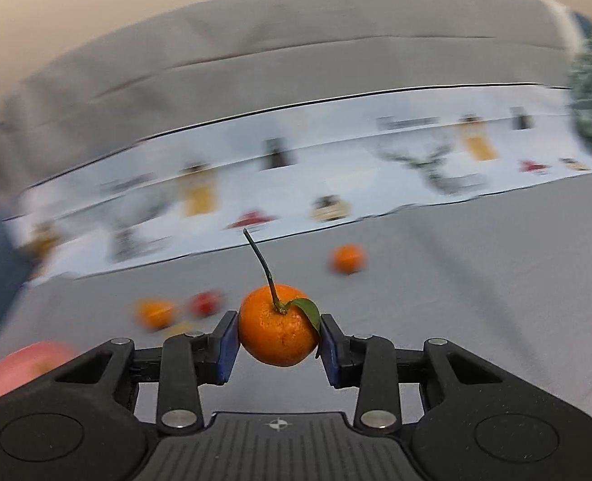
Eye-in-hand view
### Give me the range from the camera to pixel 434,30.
It's roughly 63.2 centimetres from the lens.

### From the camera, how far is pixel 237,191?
I'd say 66.8 centimetres.

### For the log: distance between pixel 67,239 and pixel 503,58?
Around 115.6 centimetres, point to point.

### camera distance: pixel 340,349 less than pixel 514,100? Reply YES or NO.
YES

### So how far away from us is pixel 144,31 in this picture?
Its depth is about 56.0 centimetres.

